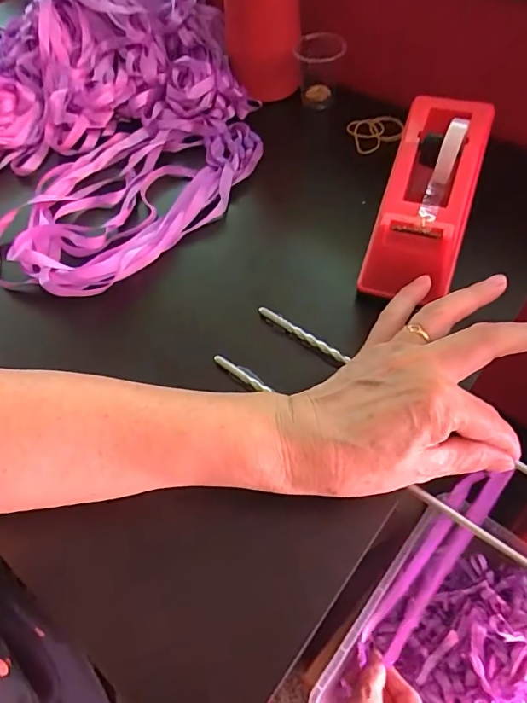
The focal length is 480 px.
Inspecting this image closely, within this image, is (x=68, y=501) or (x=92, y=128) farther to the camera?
(x=92, y=128)

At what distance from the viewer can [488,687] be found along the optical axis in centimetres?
49.8

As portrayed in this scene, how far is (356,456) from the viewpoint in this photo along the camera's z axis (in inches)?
9.26

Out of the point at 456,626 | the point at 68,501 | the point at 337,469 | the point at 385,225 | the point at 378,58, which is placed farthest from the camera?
the point at 456,626

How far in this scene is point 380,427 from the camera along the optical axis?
0.768 ft

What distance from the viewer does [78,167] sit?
1.461 ft

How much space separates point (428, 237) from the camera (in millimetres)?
290

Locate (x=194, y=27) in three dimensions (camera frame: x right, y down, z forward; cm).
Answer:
(-7.3, -34.1, 50.5)

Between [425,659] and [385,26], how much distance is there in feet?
2.22

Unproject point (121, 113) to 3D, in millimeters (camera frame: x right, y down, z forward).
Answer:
(-144, -241, 487)

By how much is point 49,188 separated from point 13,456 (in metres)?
0.29

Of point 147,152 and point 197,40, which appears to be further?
point 197,40

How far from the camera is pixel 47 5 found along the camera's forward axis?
1.567ft

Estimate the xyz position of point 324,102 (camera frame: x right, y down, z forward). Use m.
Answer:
(0.063, -0.255, 0.492)

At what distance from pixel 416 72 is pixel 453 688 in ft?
2.19

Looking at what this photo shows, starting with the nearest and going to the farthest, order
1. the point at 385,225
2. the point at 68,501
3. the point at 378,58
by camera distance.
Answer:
the point at 68,501
the point at 385,225
the point at 378,58

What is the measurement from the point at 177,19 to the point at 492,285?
0.44 metres

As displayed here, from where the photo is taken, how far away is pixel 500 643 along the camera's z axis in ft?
1.78

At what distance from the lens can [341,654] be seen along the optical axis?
525 millimetres

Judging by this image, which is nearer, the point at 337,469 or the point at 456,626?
the point at 337,469

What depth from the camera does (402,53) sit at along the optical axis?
0.49 metres

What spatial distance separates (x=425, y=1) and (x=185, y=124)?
0.26 meters

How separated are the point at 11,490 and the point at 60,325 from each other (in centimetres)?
17.5
